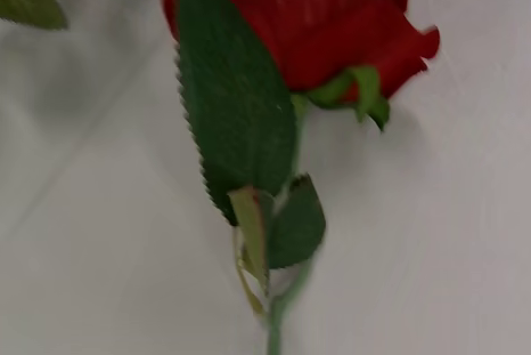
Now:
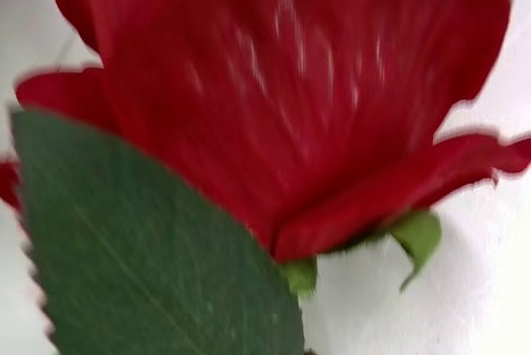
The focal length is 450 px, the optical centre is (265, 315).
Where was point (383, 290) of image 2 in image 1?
[366, 161]
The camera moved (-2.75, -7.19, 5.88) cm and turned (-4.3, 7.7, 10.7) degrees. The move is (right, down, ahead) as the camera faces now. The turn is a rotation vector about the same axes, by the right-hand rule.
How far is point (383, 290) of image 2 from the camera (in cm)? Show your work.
Same point in image 1: (366, 161)
Lens distortion: small
Without the rotation = (366, 161) rotated by (4.3, -7.7, -10.7) degrees = (273, 114)
Parallax in y = 114 − 290 = -176 px
Pixels from centre = 114 − 315 = -201 px
Depth = (focal length × move down − pixels from centre × move ahead) ÷ parallax = (450 × (-7.19) − (-201) × 5.88) ÷ (-176) = (-3235.5 − (-1181.88)) ÷ (-176) = -2053.62 ÷ (-176) = 11.7 cm
